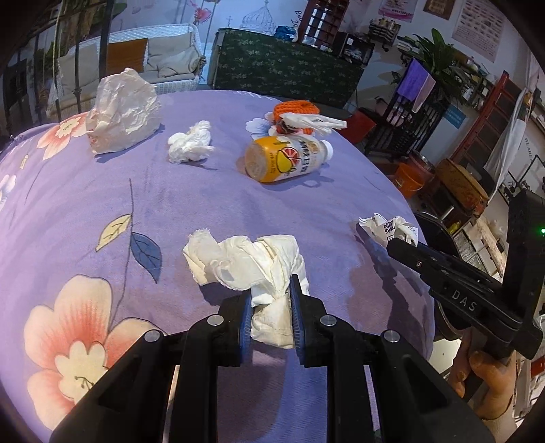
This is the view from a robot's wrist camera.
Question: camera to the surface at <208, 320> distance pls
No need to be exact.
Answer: 7 centimeters.

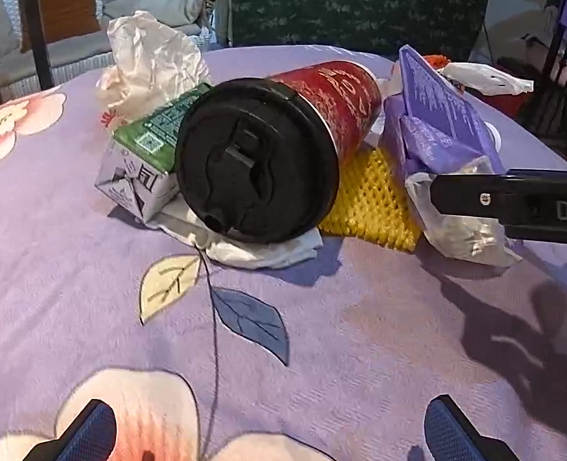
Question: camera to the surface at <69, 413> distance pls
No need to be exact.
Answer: 13 centimeters.

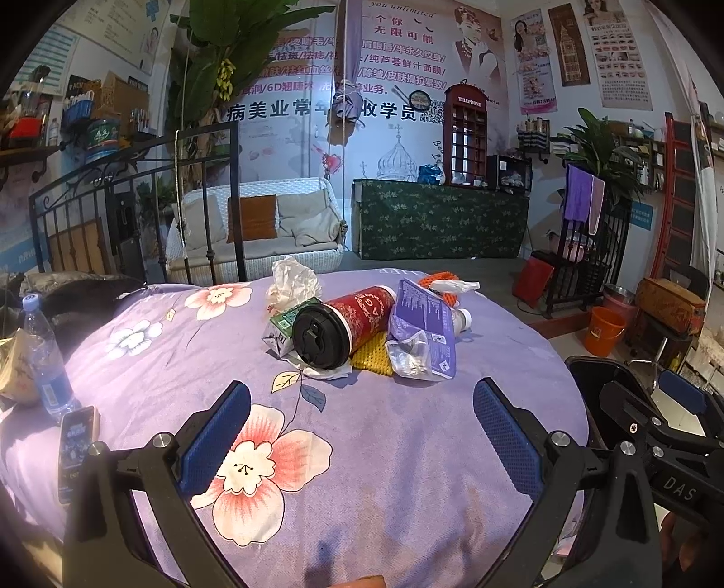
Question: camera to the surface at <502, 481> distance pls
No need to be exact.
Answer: 20 centimeters.

